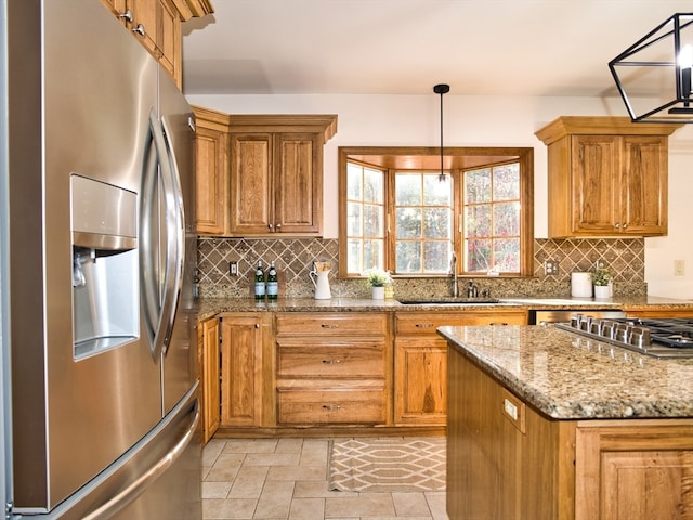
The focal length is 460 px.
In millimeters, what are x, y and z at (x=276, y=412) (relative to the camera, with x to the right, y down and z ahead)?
(-475, 1034, 3113)

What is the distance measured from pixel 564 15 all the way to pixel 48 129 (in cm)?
278

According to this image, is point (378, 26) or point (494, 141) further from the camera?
point (494, 141)

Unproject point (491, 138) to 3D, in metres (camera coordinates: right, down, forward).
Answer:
(1.21, -1.02, 3.84)

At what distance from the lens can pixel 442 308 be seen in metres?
3.17

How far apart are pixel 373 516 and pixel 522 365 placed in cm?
133

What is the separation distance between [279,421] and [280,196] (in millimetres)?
1597

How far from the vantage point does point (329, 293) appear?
3.65 meters

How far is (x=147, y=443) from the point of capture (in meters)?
1.16

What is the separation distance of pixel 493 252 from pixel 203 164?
98.2 inches

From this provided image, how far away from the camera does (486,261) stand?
158 inches

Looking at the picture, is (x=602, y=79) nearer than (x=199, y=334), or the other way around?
(x=199, y=334)

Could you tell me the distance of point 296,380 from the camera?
3113 mm

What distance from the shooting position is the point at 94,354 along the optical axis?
94 cm

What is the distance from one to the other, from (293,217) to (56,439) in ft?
8.78

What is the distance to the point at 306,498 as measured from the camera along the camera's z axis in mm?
2377

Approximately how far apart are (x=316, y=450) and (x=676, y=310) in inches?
104

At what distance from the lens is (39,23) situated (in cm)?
79

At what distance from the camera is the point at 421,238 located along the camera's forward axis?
4043 millimetres

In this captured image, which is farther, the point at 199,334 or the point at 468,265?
the point at 468,265

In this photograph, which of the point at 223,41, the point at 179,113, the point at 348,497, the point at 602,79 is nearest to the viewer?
the point at 179,113

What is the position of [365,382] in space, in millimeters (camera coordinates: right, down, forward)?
(130, 840, 3131)

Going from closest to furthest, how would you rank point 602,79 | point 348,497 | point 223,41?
point 348,497 < point 223,41 < point 602,79
